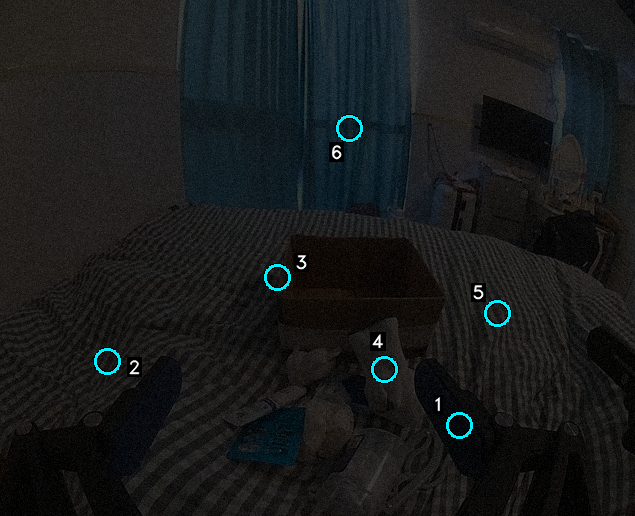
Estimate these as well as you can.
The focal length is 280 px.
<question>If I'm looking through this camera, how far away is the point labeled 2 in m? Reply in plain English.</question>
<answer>The camera sees the point labeled 2 at a depth of 0.32 metres.</answer>
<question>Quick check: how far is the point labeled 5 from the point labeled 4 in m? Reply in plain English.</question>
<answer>distance from the point labeled 5 to the point labeled 4 is roughly 0.29 metres</answer>
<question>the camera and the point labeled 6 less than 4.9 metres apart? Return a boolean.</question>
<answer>True</answer>
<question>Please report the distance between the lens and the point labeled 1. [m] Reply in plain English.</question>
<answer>The point labeled 1 is at a depth of 0.07 metres.</answer>
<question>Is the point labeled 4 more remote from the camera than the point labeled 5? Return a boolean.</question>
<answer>False</answer>
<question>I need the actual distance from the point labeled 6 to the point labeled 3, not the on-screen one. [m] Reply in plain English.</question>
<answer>A string stretched from the point labeled 6 to the point labeled 3 would measure 2.07 metres.</answer>
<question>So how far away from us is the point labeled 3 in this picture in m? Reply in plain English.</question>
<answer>The depth of the point labeled 3 is 0.52 metres.</answer>
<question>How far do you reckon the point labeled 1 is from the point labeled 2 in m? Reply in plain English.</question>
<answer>The vector from the point labeled 1 to the point labeled 2 has a length of 0.45 metres.</answer>
